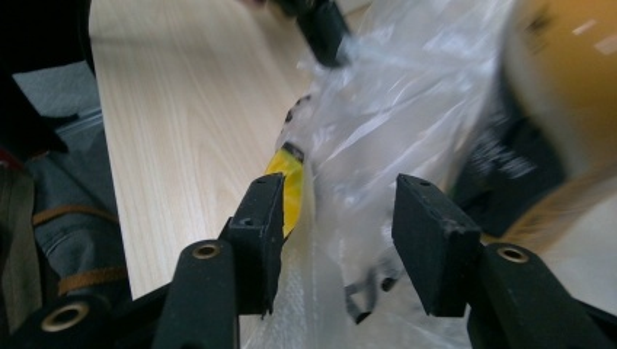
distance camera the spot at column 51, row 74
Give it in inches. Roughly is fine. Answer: 53 in
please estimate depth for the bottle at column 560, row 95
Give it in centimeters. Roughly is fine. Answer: 8 cm
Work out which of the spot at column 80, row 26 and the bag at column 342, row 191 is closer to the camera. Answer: the bag at column 342, row 191
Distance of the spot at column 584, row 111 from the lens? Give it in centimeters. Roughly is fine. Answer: 8 cm
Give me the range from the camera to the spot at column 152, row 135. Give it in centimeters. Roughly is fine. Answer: 24 cm
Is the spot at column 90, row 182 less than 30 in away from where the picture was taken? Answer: yep
